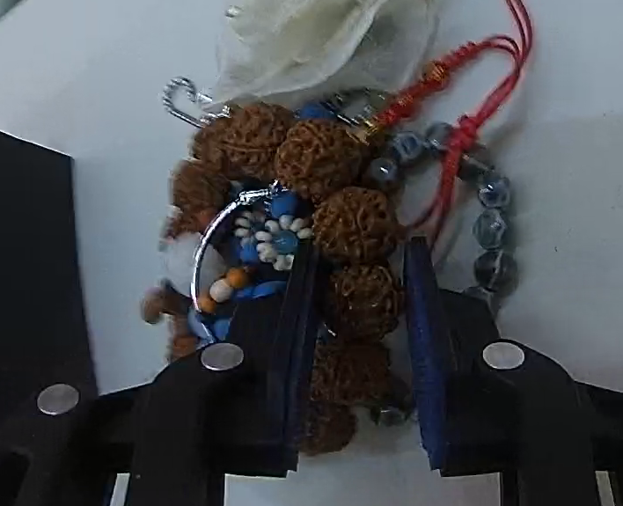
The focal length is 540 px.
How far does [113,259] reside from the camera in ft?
0.665

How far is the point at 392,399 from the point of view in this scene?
135mm

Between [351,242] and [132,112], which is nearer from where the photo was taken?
[351,242]

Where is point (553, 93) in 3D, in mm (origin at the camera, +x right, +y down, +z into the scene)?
(62, -38, 123)

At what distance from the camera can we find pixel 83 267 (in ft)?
0.697

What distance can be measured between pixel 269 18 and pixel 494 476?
13.1 centimetres

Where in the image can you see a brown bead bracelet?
(347,223)

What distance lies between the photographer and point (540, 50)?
12.5 centimetres

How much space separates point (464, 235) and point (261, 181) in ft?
0.174

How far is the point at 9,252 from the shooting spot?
0.599ft

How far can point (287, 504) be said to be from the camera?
15.4 centimetres

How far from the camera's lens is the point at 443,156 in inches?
5.33

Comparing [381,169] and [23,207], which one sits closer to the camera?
[381,169]

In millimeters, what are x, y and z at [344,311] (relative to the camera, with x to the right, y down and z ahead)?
(7, 13, 119)

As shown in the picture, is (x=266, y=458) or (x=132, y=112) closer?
(x=266, y=458)

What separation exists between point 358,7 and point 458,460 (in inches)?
4.26

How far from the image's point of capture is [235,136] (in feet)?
0.438

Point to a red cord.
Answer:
[464,135]

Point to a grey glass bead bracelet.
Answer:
[489,211]
